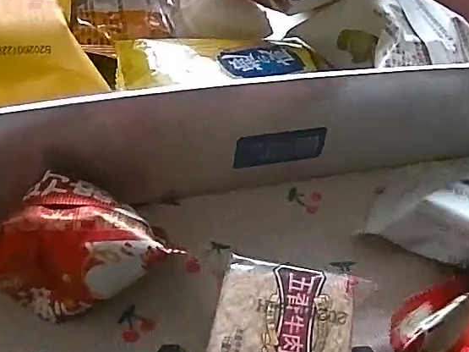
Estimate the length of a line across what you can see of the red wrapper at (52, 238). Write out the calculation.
Physical size ≈ 3.6 cm
Edge pixels: (26, 193), (91, 306)
Size in pixels = √((91 − 26)² + (306 − 193)²) = 130 px
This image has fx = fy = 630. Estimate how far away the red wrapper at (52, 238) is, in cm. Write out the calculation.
Depth = focal length × physical size ÷ size in pixels = 630 × 3.6 ÷ 130 = 17.4 cm
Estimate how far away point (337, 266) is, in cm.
20.3
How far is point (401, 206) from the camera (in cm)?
20.8
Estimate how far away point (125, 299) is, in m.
0.187
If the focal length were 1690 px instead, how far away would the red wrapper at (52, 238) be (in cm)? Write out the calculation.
Depth = focal length × physical size ÷ size in pixels = 1690 × 3.6 ÷ 130 = 46.8 cm
